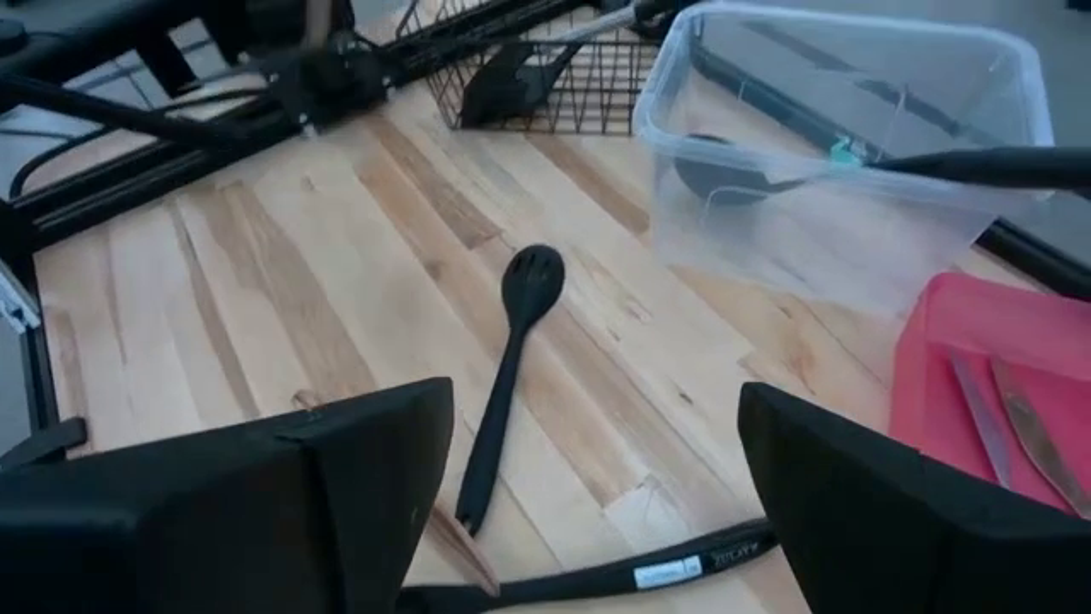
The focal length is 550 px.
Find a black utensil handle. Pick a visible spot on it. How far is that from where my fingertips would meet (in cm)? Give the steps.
Where the fingertips would meet: at (599, 405), depth: about 10.9 cm
Black utensil handle: at (483, 468), depth: about 39.6 cm
Forward = object depth - fingertip depth = 39.6 - 10.9 = 28.7 cm
Right of the fingertips: about -5.5 cm
Down from the fingertips: about 9.4 cm
Distance = sqrt(forward^2 + right^2 + down^2) = sqrt(28.7^2 + (-5.5)^2 + 9.4^2) = 30.7 cm
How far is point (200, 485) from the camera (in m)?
0.043
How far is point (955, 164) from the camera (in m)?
0.337
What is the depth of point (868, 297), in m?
0.444
